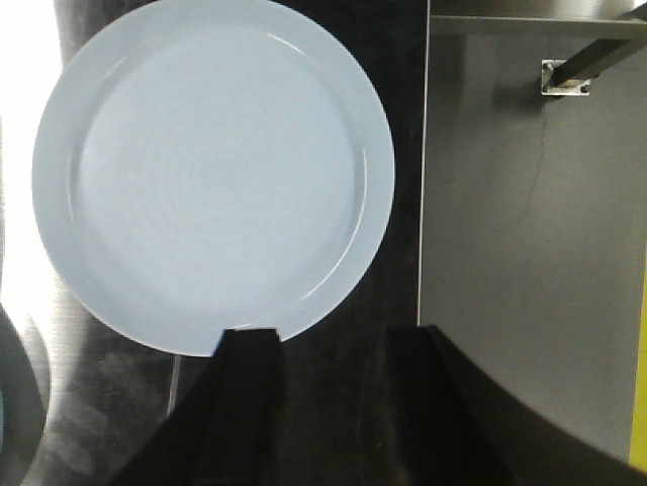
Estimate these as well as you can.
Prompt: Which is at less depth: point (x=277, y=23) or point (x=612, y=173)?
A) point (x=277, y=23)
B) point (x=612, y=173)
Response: A

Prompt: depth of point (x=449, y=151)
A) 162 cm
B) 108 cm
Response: B

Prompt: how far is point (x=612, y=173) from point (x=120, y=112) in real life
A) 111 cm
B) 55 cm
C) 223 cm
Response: A

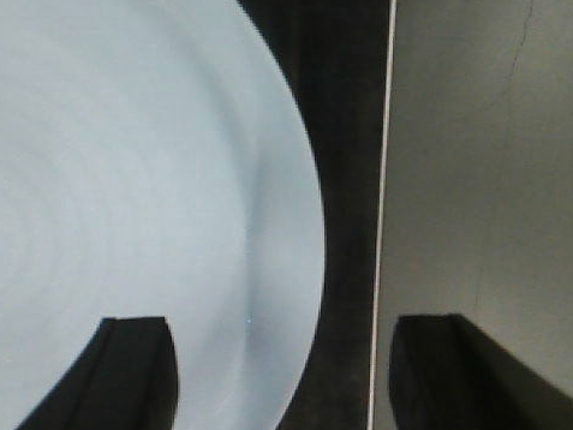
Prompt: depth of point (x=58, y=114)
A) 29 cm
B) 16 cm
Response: B

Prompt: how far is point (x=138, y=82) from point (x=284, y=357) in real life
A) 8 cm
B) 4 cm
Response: A

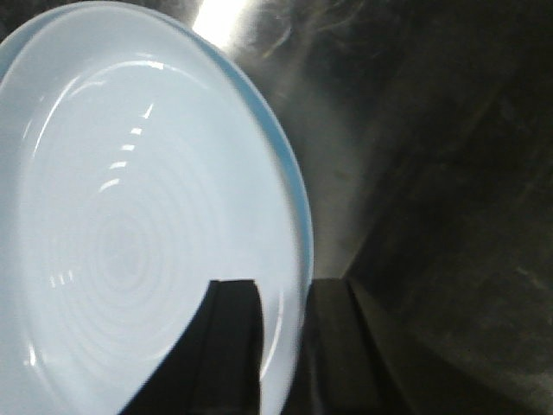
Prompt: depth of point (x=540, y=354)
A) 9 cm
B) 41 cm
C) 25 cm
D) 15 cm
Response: D

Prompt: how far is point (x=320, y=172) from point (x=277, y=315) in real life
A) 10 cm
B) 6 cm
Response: B

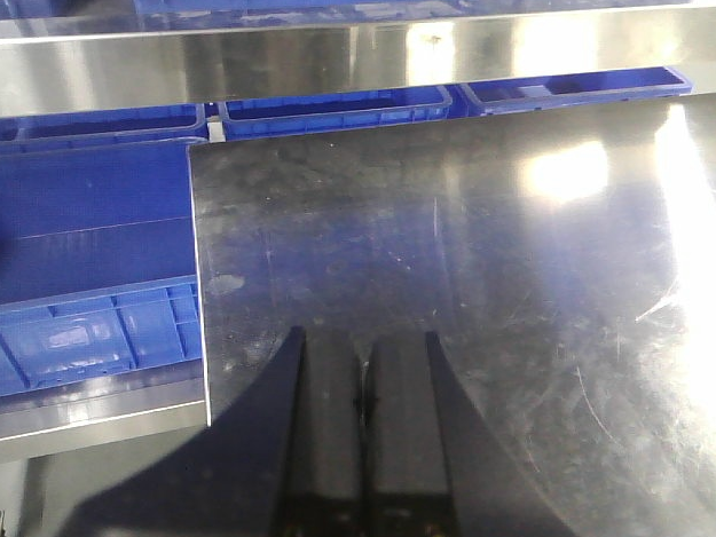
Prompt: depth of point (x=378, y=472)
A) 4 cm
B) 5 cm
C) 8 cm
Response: C

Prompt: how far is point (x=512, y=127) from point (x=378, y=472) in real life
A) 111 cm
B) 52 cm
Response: B

